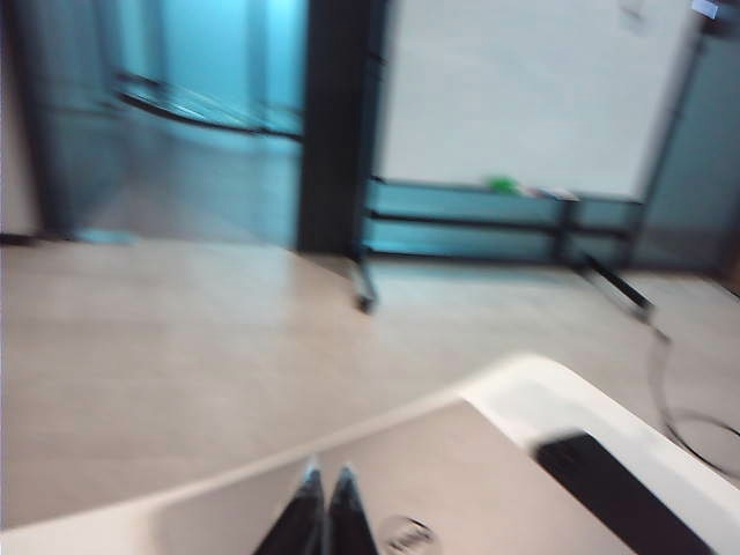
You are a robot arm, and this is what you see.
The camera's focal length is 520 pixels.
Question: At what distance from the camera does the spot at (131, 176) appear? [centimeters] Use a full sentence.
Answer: The spot at (131, 176) is at a depth of 311.8 cm.

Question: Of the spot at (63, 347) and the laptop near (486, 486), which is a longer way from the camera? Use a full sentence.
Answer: Comparing the spot at (63, 347) with the laptop near (486, 486), the object at greater depth is the spot at (63, 347).

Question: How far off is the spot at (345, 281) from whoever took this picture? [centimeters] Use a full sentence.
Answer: The depth of the spot at (345, 281) is 233.1 cm.

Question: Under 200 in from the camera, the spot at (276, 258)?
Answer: yes

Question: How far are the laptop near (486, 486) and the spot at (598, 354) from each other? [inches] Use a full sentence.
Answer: The vector from the laptop near (486, 486) to the spot at (598, 354) has a length of 70.7 in.

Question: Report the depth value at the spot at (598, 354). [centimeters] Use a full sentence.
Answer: The range from the camera to the spot at (598, 354) is 208.7 cm.

